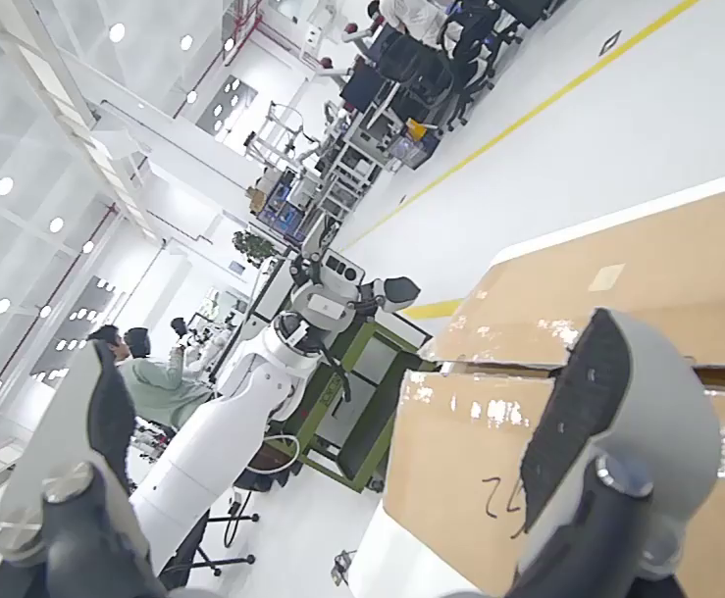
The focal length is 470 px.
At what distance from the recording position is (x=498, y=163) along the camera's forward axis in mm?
3032

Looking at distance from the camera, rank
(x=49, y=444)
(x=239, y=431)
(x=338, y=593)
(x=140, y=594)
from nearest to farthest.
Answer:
(x=140, y=594) → (x=49, y=444) → (x=239, y=431) → (x=338, y=593)

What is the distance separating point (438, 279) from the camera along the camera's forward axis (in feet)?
9.334

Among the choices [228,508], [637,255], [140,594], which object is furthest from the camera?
[228,508]

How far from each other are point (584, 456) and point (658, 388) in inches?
0.66

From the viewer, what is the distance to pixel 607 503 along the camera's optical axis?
0.067 meters

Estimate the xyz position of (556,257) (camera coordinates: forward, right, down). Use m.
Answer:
(0.344, 0.139, -0.030)

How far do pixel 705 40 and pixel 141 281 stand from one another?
613.1cm

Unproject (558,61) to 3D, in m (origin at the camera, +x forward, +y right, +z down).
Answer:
(3.042, 1.243, -1.526)

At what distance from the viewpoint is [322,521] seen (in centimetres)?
232.2

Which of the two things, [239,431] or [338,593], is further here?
[338,593]

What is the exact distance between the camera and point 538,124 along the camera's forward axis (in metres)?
2.802

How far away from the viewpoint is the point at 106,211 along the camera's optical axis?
6.308 meters

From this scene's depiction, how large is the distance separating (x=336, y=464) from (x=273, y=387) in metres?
1.722

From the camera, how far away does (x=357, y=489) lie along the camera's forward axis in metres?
1.921

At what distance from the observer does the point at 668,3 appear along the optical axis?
2.184 metres

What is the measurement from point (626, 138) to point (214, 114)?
5607 mm

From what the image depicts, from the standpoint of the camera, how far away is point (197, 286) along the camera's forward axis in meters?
6.118

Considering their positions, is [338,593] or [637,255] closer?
[637,255]

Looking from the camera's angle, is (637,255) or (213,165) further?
(213,165)

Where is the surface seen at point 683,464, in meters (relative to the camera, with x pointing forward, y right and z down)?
(0.073, 0.051, 0.026)

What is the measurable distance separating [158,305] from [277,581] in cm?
452.4

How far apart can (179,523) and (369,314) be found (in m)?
0.308
